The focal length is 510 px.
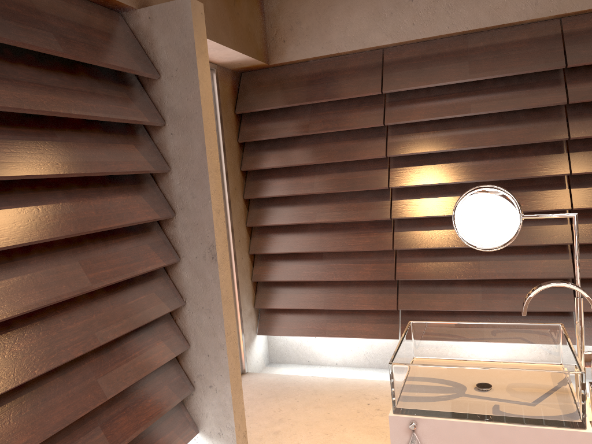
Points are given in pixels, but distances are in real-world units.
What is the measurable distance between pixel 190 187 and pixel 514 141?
1.82m

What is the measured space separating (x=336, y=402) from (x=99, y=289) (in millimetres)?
1563

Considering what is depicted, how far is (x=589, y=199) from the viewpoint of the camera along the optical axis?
2755 mm

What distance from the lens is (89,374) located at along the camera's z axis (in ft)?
5.62

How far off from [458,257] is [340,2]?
5.63 feet

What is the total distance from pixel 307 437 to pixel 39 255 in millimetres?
1559

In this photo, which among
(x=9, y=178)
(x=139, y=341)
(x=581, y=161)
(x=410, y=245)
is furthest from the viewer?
(x=410, y=245)

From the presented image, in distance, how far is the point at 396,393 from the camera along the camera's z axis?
1207 millimetres

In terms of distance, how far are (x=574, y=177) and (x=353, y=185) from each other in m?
1.23

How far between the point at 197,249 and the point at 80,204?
0.55 meters

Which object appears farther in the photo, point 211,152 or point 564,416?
point 211,152

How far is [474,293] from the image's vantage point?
10.00ft

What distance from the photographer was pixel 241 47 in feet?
9.79

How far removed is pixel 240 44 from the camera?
9.75 ft

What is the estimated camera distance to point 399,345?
4.33ft

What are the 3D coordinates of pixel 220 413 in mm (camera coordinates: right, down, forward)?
(-322, 815, 2188)

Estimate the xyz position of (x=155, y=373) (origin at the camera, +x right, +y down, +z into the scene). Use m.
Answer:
(-0.57, 0.61, 2.08)

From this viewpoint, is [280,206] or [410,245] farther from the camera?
[280,206]

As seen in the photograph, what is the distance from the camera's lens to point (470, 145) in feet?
9.57

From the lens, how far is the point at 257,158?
3420mm

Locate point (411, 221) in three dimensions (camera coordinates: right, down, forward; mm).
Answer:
(712, -2, 3165)

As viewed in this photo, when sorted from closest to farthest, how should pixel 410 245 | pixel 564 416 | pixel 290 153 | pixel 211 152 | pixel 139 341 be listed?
pixel 564 416
pixel 139 341
pixel 211 152
pixel 410 245
pixel 290 153

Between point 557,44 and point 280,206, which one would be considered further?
point 280,206
